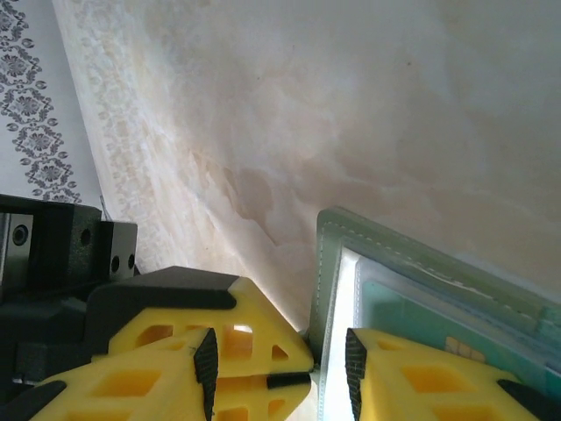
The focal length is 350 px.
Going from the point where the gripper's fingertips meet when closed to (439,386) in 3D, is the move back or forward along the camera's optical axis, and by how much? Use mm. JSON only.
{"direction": "back", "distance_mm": 23}

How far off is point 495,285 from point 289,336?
2.51 inches

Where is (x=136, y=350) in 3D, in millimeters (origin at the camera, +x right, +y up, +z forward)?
(-32, -30, 76)

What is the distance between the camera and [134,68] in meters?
0.234

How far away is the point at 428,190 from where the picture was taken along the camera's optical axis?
0.247 feet

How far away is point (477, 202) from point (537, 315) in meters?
0.023

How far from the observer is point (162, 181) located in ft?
0.839

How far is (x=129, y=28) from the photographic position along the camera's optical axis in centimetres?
21.9

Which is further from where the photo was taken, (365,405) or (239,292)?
(239,292)

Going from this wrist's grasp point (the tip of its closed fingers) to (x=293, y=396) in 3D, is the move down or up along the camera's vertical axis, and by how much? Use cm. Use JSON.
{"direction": "down", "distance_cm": 2.3}

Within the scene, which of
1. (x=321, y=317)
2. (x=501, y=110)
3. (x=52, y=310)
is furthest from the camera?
(x=321, y=317)

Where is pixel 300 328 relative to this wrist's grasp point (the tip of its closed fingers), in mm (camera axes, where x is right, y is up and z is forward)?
(7, -12, 50)

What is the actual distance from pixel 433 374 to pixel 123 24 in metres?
0.263

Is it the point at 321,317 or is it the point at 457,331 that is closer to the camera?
the point at 457,331

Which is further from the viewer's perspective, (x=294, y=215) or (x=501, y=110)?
(x=294, y=215)

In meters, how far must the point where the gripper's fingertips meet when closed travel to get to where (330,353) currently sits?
0.025

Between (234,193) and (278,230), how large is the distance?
0.114ft

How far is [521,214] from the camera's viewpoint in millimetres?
61

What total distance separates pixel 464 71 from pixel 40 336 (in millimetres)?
113

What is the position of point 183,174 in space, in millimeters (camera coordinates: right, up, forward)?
(-59, 25, 210)

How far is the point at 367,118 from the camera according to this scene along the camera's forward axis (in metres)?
0.083

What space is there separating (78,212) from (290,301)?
86mm

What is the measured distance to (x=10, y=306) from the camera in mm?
90

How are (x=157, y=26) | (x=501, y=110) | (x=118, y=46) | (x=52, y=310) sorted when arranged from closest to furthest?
(x=501, y=110) < (x=52, y=310) < (x=157, y=26) < (x=118, y=46)

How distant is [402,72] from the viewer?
0.236 feet

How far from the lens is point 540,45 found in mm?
52

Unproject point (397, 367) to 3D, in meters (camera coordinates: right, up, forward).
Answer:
(0.023, -0.030, 0.068)
